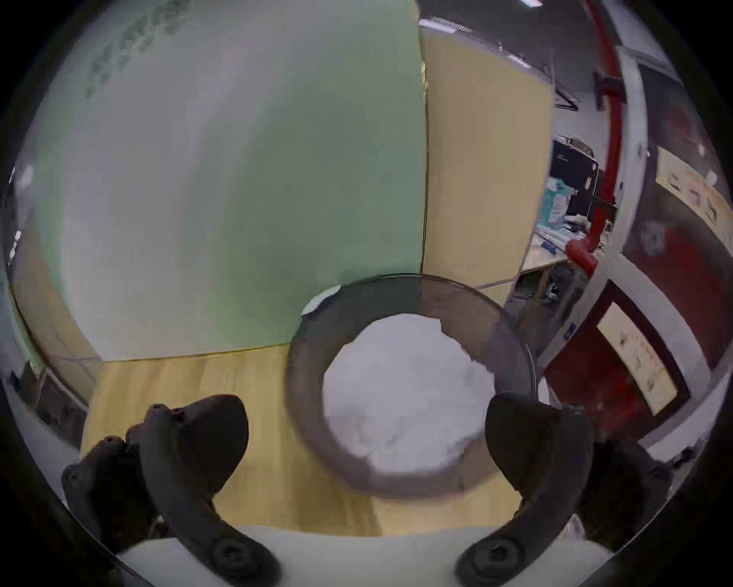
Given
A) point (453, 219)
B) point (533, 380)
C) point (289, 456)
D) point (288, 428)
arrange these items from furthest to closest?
point (453, 219)
point (288, 428)
point (289, 456)
point (533, 380)

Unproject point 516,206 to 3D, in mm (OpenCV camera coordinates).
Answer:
(390, -226, 447)

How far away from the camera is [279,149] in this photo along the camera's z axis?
258 millimetres

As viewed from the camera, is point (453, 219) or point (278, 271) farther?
point (453, 219)

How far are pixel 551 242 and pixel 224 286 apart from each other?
1.320 meters

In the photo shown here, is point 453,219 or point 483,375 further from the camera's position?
point 453,219

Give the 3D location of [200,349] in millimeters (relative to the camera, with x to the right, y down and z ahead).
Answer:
(-431, 144, 443)

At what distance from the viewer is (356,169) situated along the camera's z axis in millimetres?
300

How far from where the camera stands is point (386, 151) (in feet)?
0.953

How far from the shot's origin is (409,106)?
0.250m

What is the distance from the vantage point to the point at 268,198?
29.7 cm

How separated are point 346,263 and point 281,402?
30.7 centimetres

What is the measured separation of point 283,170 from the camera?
0.914ft

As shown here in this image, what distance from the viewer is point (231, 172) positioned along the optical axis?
25.7 centimetres

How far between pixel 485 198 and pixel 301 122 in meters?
0.404

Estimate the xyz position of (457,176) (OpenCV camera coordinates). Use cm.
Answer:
(18.2, -23.4, 36.8)

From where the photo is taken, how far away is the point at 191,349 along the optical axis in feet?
1.430

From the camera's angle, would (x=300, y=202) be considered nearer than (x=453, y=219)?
Yes

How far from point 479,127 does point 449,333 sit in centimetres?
42.3

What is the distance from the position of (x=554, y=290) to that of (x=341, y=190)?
2.055 meters

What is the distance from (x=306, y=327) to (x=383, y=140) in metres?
0.323

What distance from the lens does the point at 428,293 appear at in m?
0.417

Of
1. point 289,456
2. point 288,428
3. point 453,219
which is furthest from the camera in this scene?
point 453,219
